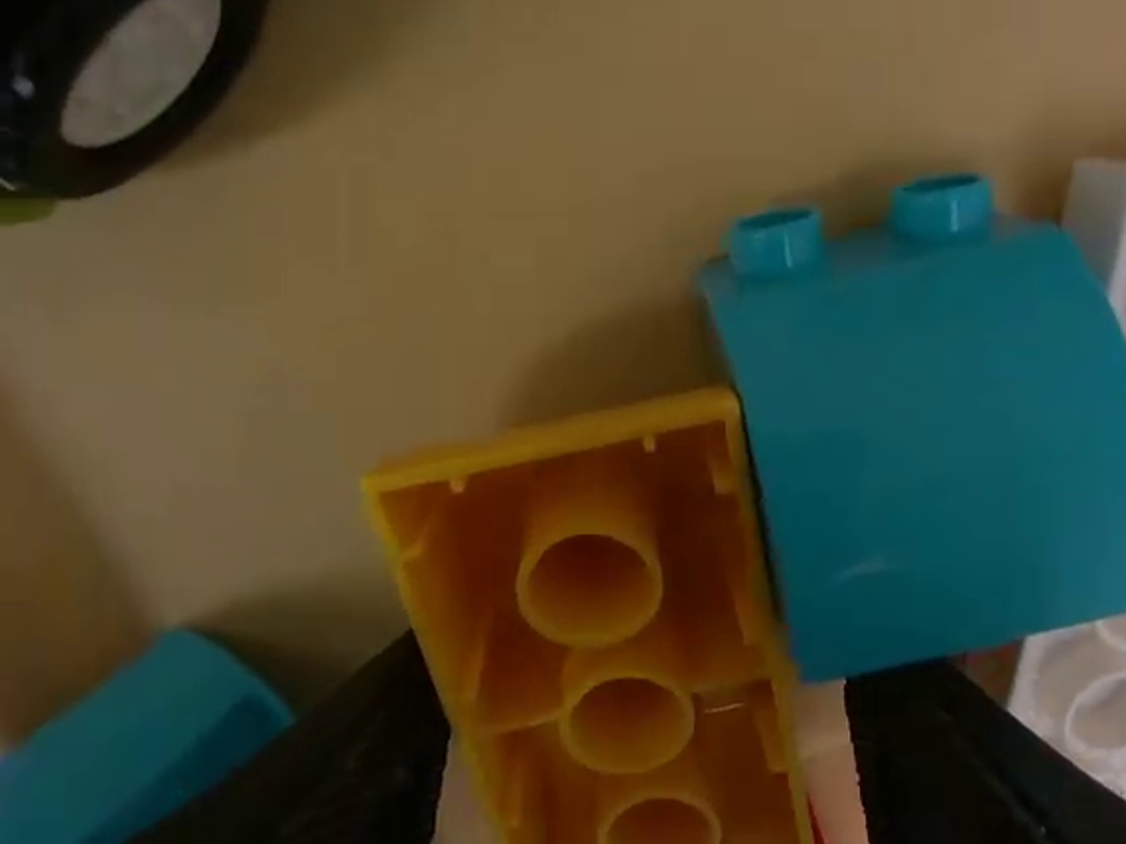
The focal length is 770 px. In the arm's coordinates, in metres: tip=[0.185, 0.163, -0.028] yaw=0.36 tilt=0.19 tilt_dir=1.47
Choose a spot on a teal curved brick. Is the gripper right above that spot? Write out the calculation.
Teal curved brick: at (949, 434)
Going straight down, the gripper lands at: (652, 663)
Gap right in the image ≈ 0.023 m
Gap up in the image ≈ 0.037 m
Image right, in the arm's axes = (cos(yaw), sin(yaw)) = (cos(0.36), sin(0.36)) = (0.936, 0.352)
Image up, in the arm's axes = (-sin(yaw), cos(yaw)) = (-0.352, 0.936)
Move = gap right × image right + gap up × image up = 0.023 × (0.936, 0.352) + 0.037 × (-0.352, 0.936) = (0.009, 0.043) m
New position = tip + move = (0.185, 0.163) + (0.009, 0.043) = (0.194, 0.206) m
Length of the move = √(0.009² + 0.043²) = 0.044 m
Lined up (within 0.02 m)? 0.044 ≥ 0.02, so no
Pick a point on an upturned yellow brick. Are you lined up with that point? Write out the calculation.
Upturned yellow brick: at (588, 584)
Going straight down, the gripper lands at: (652, 663)
Gap right in the image ≈ -0.008 m
Gap up in the image ≈ 0.021 m
Image right, in the arm's axes = (cos(yaw), sin(yaw)) = (cos(0.36), sin(0.36)) = (0.936, 0.352)
Image up, in the arm's axes = (-sin(yaw), cos(yaw)) = (-0.352, 0.936)
Move = gap right × image right + gap up × image up = -0.008 × (0.936, 0.352) + 0.021 × (-0.352, 0.936) = (-0.015, 0.017) m
New position = tip + move = (0.185, 0.163) + (-0.015, 0.017) = (0.170, 0.180) m
Length of the move = √((-0.015)² + 0.017²) = 0.023 m
Lined up (within 0.02 m)? 0.023 ≥ 0.02, so no
